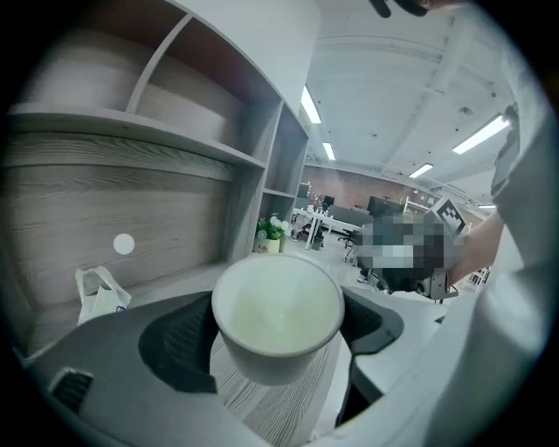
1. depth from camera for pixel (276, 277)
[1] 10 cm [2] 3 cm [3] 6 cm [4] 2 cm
[1] 10 cm
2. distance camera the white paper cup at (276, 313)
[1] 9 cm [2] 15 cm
[1] 9 cm
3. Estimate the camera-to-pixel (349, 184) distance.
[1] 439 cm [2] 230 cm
[1] 439 cm
